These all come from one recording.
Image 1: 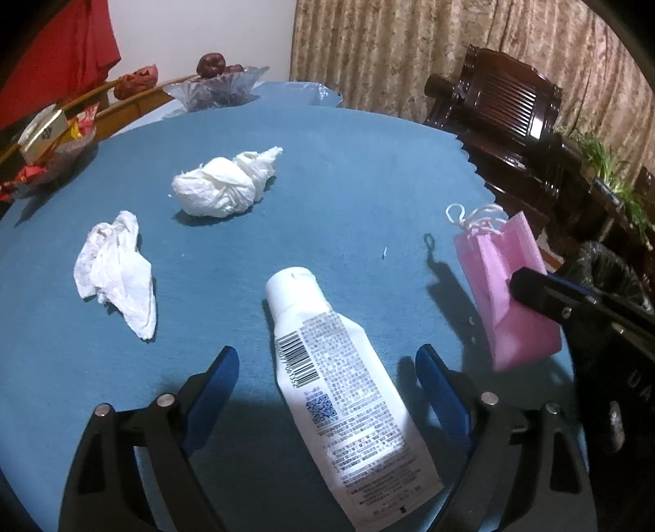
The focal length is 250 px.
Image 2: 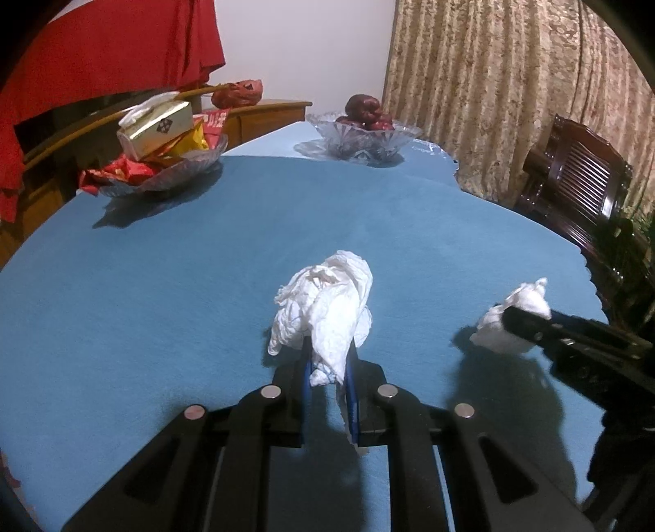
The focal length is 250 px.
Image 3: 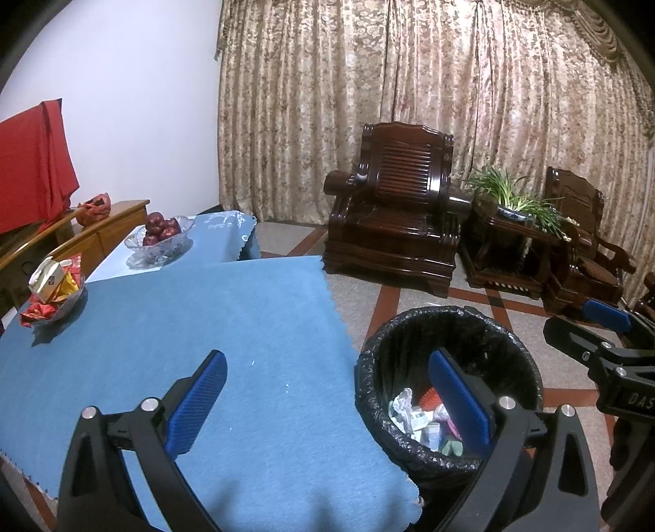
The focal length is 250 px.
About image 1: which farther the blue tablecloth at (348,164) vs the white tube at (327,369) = The blue tablecloth.
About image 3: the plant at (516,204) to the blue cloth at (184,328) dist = 1833 mm.
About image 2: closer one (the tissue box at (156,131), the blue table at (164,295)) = The blue table.
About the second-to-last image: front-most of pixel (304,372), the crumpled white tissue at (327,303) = Pixel (304,372).
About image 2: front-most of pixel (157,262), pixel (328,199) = Pixel (157,262).
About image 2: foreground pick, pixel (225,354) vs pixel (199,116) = Pixel (225,354).
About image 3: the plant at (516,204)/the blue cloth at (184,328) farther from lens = The plant.
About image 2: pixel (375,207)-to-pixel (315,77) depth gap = 1060 mm.
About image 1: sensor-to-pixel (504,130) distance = 1085 mm.
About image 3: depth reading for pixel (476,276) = 1450 mm.
